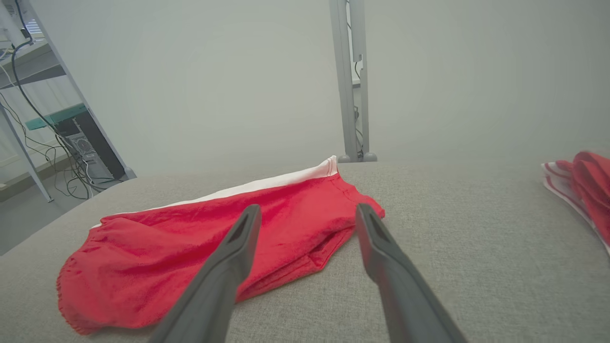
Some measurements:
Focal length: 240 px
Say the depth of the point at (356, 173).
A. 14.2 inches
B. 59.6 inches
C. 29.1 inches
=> A
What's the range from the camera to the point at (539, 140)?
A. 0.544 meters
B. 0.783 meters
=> A
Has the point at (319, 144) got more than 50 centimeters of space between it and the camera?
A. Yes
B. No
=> A
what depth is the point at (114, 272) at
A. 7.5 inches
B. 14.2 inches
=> A
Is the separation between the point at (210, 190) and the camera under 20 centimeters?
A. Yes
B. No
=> B
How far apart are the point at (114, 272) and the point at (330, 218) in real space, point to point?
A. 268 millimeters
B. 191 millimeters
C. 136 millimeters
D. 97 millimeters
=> B
